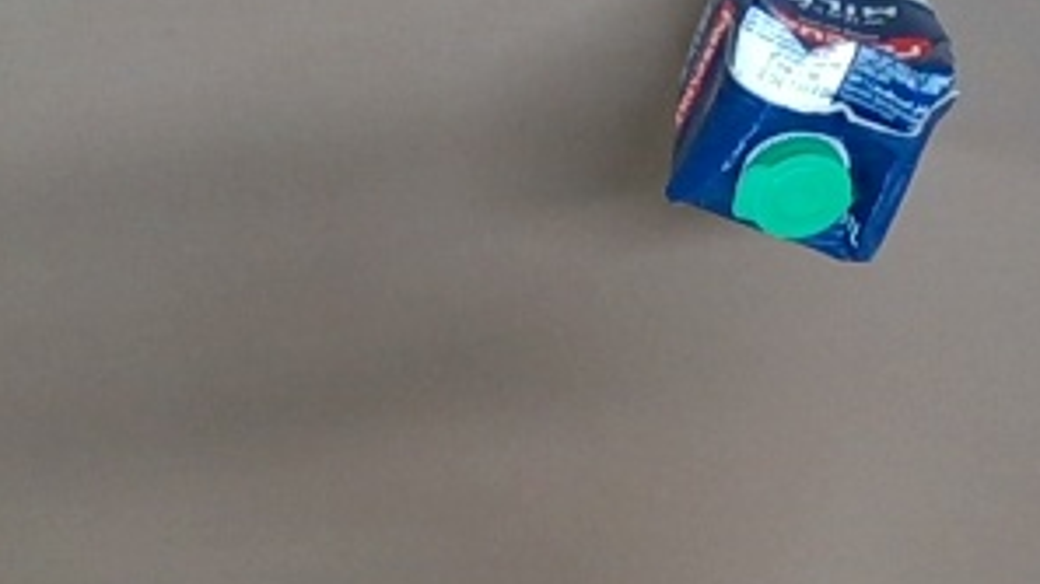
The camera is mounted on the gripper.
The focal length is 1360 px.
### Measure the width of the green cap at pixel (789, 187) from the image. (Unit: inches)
roughly 1.3 inches

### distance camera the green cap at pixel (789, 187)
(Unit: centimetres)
Roughly 39.4 centimetres from the viewpoint.

